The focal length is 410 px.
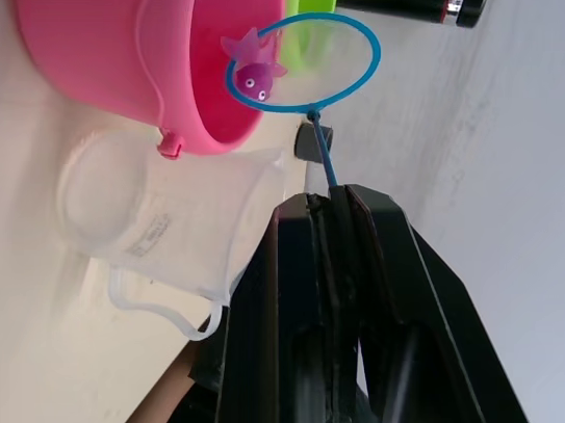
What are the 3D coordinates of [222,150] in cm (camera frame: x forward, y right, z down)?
(20.3, -3.0, -3.0)

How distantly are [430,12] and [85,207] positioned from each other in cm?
51.7

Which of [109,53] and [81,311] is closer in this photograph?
[109,53]

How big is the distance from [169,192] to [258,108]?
83 millimetres

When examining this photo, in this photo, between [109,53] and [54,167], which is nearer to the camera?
[109,53]

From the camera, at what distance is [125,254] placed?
24.0 cm

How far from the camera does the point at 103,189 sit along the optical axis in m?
0.246

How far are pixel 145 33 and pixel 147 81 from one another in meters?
0.019

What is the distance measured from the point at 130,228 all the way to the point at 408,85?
0.642m

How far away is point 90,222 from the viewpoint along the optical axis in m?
0.247

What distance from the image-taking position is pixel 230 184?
229 mm

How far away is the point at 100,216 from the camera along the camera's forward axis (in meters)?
0.246

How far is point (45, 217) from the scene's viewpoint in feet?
0.822

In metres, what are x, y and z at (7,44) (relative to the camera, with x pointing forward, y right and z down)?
(0.188, -0.125, -0.076)

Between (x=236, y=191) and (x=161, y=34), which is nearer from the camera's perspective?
(x=161, y=34)

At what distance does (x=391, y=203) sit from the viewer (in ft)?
0.247

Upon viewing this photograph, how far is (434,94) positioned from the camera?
0.734 m
